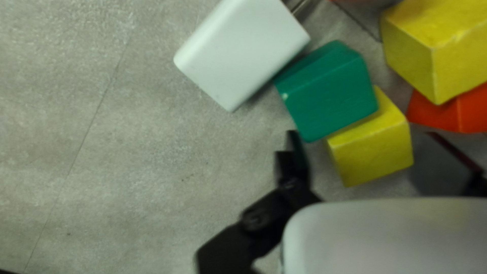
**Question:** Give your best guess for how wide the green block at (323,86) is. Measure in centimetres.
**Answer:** 3.9 centimetres

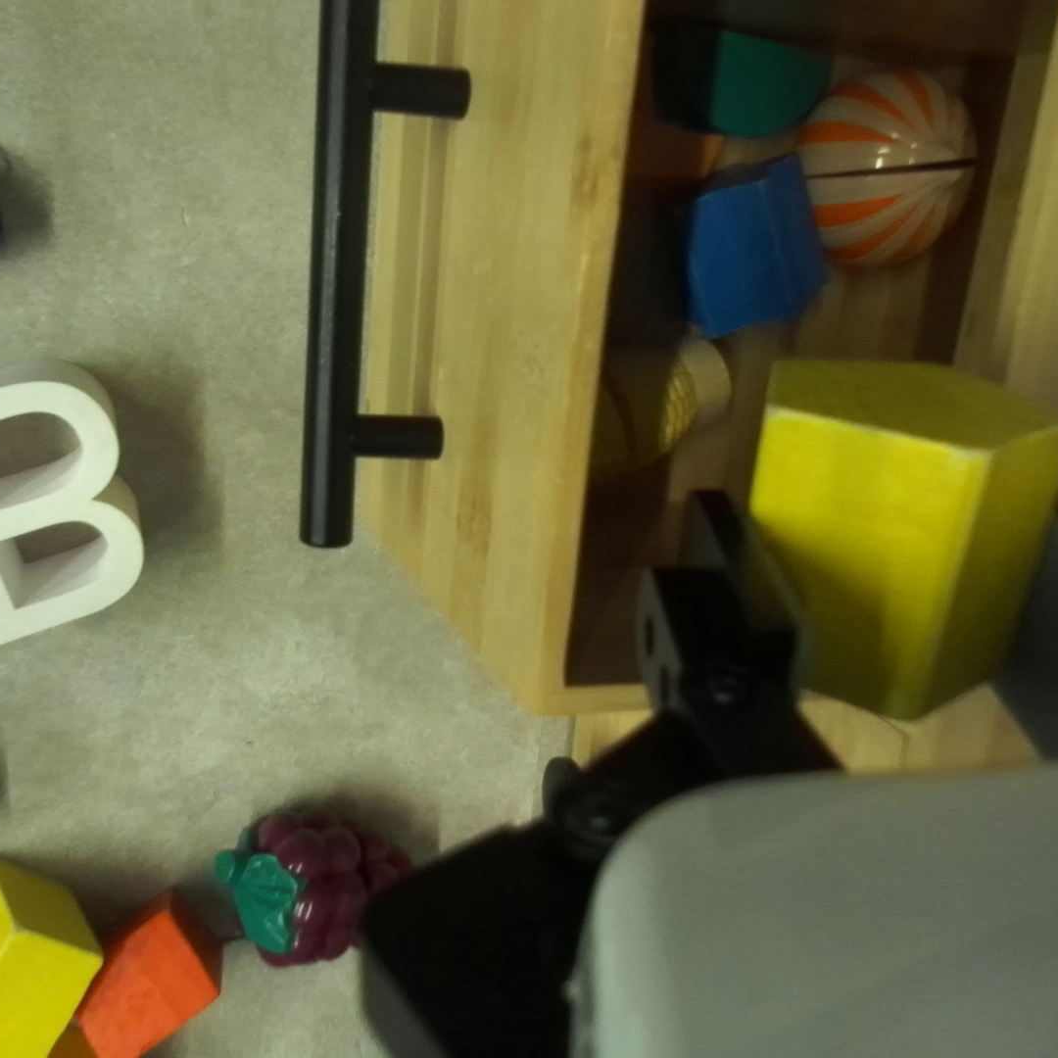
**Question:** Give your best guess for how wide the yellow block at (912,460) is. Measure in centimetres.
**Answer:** 3.9 centimetres

